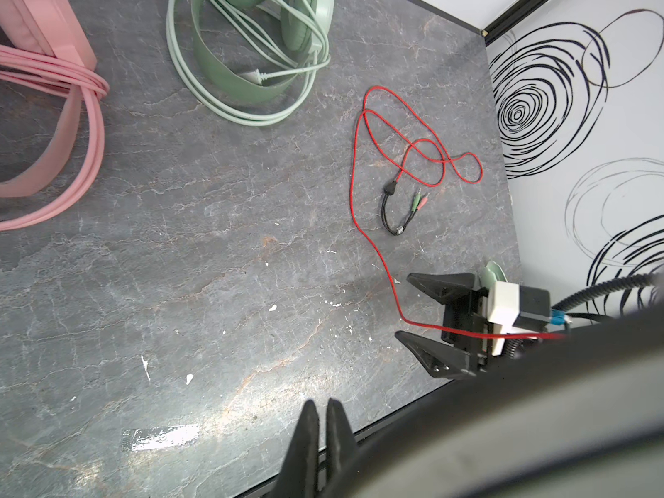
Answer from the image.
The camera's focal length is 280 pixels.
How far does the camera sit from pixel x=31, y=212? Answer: It's 25.1 centimeters away.
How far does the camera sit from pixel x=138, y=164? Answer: It's 30.0 centimeters away.
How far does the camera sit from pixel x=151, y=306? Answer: It's 29.2 centimeters away.
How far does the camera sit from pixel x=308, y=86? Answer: It's 37.0 centimeters away.
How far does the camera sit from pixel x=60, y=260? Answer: It's 25.8 centimeters away.
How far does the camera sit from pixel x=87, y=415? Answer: It's 25.5 centimeters away.
